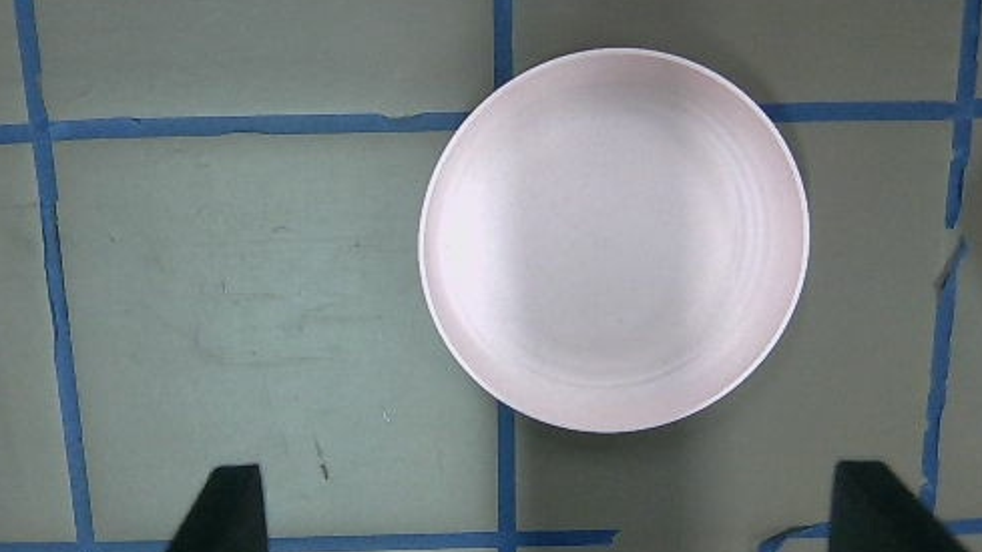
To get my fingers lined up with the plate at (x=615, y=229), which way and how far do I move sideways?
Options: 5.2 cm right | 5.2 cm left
5.2 cm right
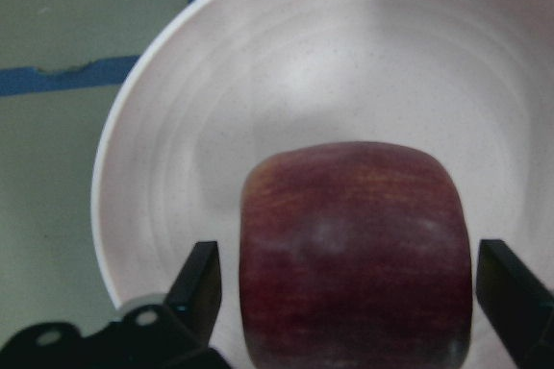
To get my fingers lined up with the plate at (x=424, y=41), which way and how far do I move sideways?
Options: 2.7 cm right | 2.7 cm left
2.7 cm right
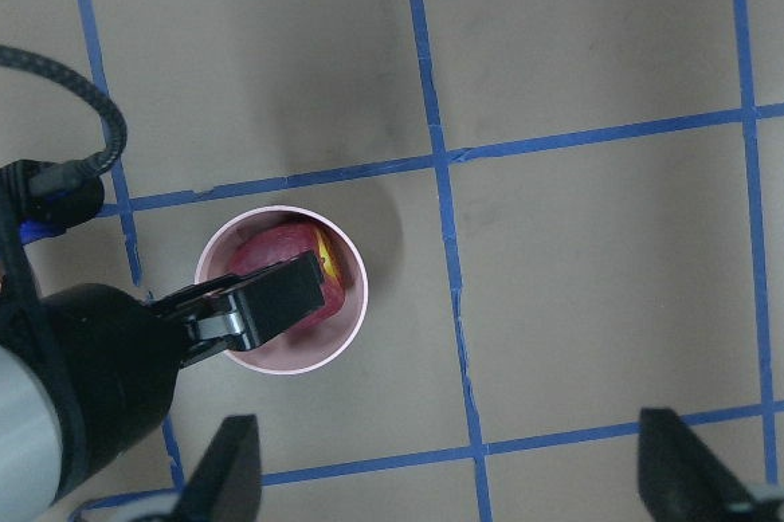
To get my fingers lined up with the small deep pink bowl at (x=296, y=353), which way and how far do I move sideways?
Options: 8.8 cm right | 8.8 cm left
8.8 cm left
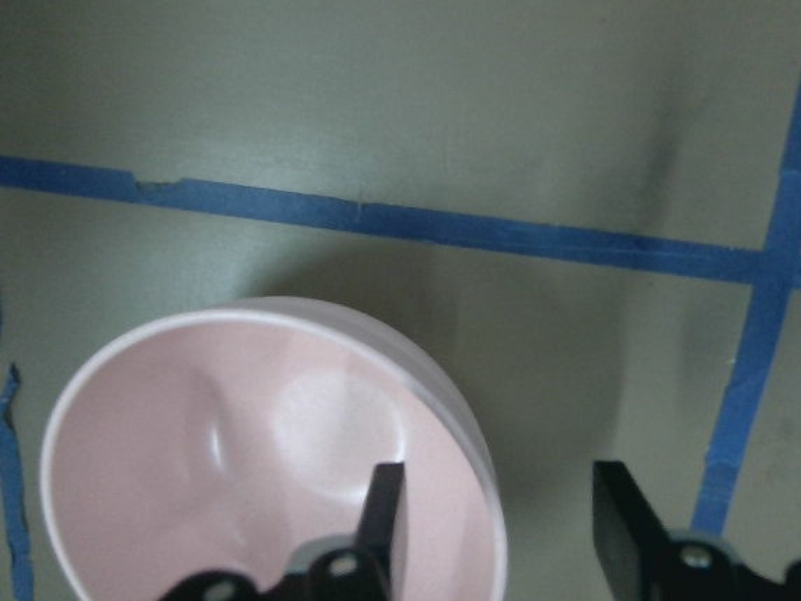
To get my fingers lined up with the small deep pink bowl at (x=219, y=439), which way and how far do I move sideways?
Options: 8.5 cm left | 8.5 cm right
8.5 cm left
